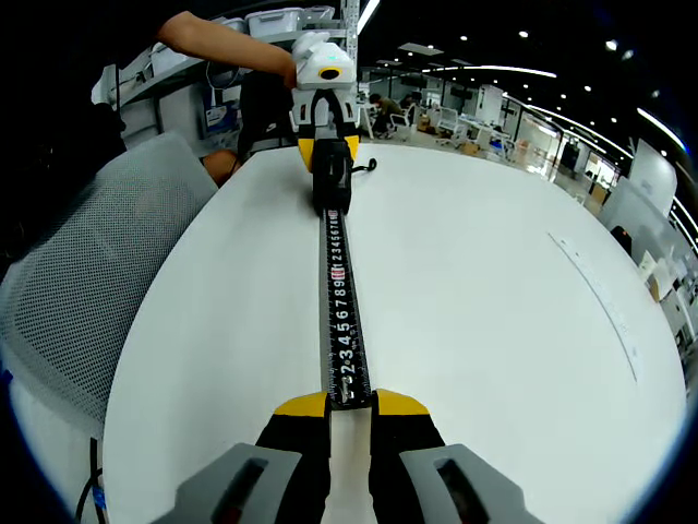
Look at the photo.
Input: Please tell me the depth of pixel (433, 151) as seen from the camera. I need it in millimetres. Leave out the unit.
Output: 573
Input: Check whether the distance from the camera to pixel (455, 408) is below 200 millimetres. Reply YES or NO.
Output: YES
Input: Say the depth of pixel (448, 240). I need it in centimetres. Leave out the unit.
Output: 24.8
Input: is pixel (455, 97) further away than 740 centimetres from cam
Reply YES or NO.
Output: NO
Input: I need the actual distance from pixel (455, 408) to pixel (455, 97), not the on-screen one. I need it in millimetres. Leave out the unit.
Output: 6003
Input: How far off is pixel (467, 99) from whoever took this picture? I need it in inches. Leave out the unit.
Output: 143.9
